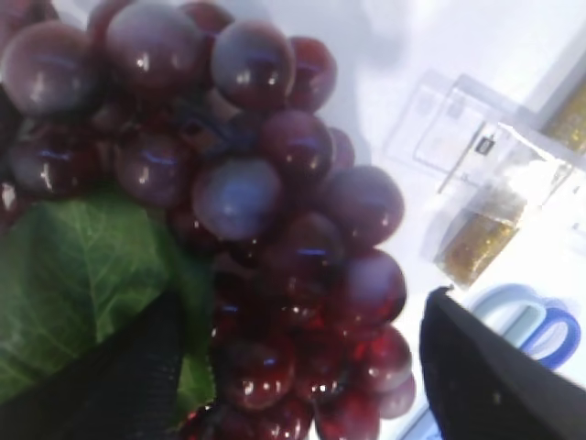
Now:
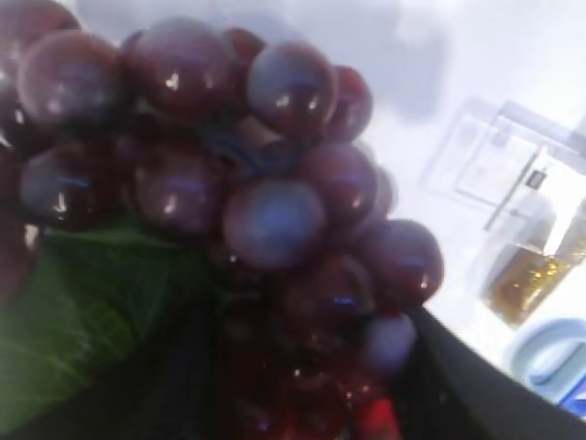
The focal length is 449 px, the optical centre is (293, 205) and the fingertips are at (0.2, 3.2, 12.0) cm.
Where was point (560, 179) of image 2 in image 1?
[506, 146]
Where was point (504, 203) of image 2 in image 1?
[455, 169]
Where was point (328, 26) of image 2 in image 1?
out of view
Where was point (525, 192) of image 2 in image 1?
[474, 158]
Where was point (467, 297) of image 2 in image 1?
[423, 261]
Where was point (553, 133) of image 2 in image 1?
[503, 107]
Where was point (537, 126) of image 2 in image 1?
[488, 100]
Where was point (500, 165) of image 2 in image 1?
[454, 135]
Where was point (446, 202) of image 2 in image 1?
[406, 168]
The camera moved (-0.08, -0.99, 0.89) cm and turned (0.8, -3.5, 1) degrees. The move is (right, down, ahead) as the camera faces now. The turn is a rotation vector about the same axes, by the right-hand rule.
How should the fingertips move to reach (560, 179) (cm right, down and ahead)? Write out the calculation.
Same point in image 1: (506, 146)
Lens distortion: small
Corrected for the turn = (506, 146) rotated by (-0.8, 3.5, -1) degrees = (539, 147)
Shift in y = 147 - 179 = -32 px
Pixels from centre = 147 - 205 = -58 px
Depth = (focal length · move down - pixels from centre · move ahead) / shift = (449 · (-0.99) - (-58) · 0.89) / (-32) = (-444.51 - (-51.62)) / (-32) = -392.89 / (-32) = 12.3 cm
Right of the camera = (x - centre x) · depth / focal length = (560 - 293) · 12.3 / 449 = 7.3 cm
Down from the camera = (y - centre y) · depth / focal length = (179 - 205) · 12.3 / 449 = -0.7 cm
From the fingertips = (right, down, depth) - fingertips = (7.3, -0.7, 12.3) - (0.2, 3.2, 12.0) = (7.1, -3.9, 0.3) cm
Is that point where the fingertips would close? no
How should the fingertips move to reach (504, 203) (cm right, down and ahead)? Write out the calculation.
Same point in image 1: (455, 169)
Lens distortion: small
Corrected for the turn = (455, 169) rotated by (-0.8, 3.5, -1) degrees = (486, 171)
Shift in y = 171 - 203 = -32 px
Pixels from centre = 171 - 205 = -34 px
Depth = (focal length · move down - pixels from centre · move ahead) / shift = (449 · (-0.99) - (-34) · 0.89) / (-32) = (-444.51 - (-30.26)) / (-32) = -414.25 / (-32) = 12.9 cm
Right of the camera = (x - centre x) · depth / focal length = (504 - 293) · 12.9 / 449 = 6.1 cm
Down from the camera = (y - centre y) · depth / focal length = (203 - 205) · 12.9 / 449 = -0.1 cm
From the fingertips = (right, down, depth) - fingertips = (6.1, -0.1, 12.9) - (0.2, 3.2, 12.0) = (5.9, -3.3, 0.9) cm
Is that point where the fingertips would close? no
